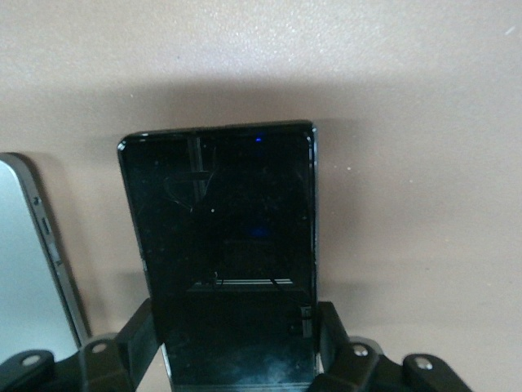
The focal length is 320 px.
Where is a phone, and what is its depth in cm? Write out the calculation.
Location: (222, 198)
Edge pixels: (143, 259), (316, 255)
Span in pixels = sqrt((316 - 143)^2 + (259 - 255)^2) = 173 px
Actual span: about 6.8 cm
Distance = focal length * actual span / span in pixels = 320 * 6.8 / 173 = 12.6 cm
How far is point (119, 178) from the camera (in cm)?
13.6
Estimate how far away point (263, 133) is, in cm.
10.8
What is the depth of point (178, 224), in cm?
11.9
